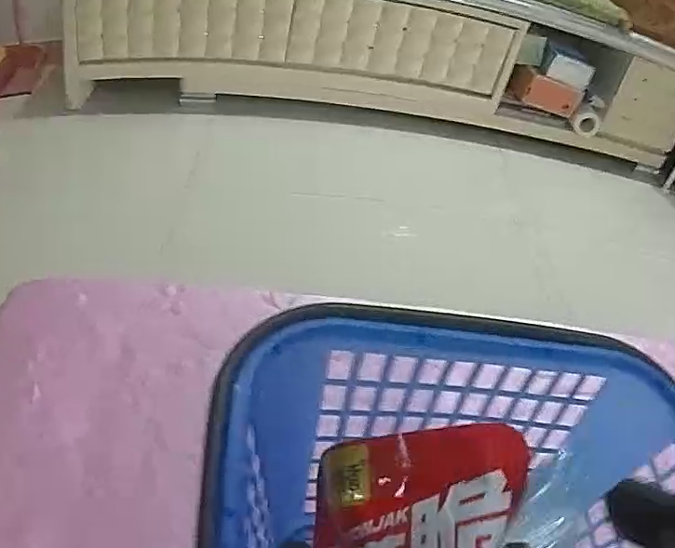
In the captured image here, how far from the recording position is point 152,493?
263 millimetres

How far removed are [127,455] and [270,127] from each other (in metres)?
1.159

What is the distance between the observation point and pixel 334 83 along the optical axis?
136.8 cm

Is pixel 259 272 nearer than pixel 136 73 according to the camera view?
Yes

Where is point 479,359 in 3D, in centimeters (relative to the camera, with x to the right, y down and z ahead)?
(5.0, 3.0, 19.8)

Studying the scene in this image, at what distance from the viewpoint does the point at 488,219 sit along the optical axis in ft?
3.961

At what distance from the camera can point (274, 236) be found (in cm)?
107.3

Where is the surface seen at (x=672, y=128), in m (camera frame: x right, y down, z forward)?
(0.920, -0.469, 1.403)

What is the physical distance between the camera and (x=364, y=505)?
11.9 centimetres

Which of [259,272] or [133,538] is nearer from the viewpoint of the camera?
[133,538]

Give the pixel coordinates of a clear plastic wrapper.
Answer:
[559,500]

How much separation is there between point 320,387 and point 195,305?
179 mm

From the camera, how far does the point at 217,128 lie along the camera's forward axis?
1323 mm

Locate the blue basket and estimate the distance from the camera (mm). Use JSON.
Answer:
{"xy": [247, 472], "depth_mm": 161}

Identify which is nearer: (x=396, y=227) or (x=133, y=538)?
(x=133, y=538)

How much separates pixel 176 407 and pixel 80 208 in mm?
917

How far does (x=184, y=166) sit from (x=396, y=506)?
3.868 ft

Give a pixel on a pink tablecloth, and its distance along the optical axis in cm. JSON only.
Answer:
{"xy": [70, 453], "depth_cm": 27.2}

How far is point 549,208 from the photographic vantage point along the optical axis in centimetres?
128.4

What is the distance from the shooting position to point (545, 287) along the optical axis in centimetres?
108.0
